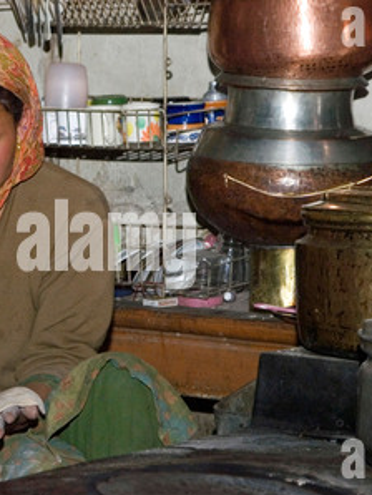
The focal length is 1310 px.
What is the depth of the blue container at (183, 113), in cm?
341.4
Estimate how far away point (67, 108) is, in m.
3.537
